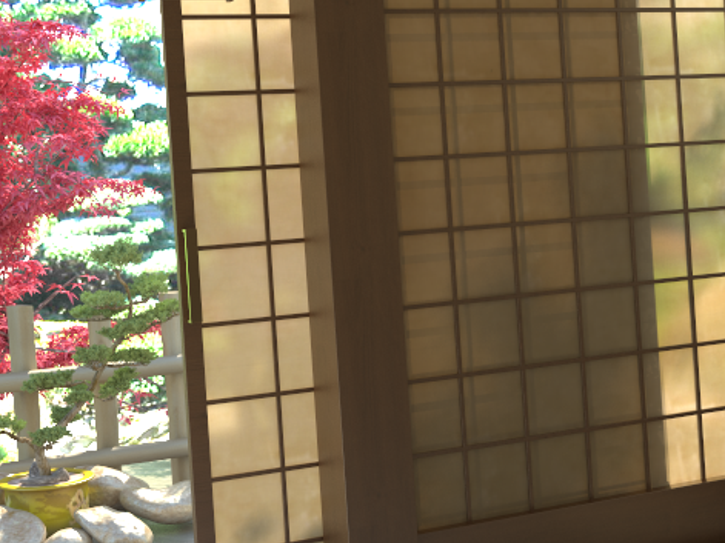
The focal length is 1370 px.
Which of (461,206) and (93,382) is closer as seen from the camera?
(461,206)

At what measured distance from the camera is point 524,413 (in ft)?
15.9

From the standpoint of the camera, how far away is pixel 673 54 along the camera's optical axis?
513 cm

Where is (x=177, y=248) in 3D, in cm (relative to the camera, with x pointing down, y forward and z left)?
(-7, 435, 59)

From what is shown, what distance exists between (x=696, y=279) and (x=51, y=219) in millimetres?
6350

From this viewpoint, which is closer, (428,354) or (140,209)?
(428,354)

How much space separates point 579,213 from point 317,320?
3.57 ft

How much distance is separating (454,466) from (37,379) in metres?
2.29

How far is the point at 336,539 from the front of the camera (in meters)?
4.52

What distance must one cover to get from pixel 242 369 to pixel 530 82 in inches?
56.7

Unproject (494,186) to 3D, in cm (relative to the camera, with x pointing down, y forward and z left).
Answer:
(-30, 478, -46)

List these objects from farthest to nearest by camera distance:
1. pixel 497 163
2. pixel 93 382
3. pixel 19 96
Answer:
pixel 19 96 > pixel 93 382 > pixel 497 163

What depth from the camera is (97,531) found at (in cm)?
579

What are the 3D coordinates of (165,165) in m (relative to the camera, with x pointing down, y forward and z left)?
(-0.84, 10.67, 1.55)

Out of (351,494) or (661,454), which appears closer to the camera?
(351,494)

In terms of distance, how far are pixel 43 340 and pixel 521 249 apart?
20.8ft

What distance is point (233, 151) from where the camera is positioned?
444 cm

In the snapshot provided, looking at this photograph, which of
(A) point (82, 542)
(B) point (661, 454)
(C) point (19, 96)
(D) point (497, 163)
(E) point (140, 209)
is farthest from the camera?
(E) point (140, 209)

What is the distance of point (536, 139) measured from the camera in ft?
15.9

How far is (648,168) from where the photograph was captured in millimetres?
5090

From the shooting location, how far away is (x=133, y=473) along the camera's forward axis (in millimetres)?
8081

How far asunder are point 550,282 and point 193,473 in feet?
4.73

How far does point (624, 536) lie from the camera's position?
16.4 ft
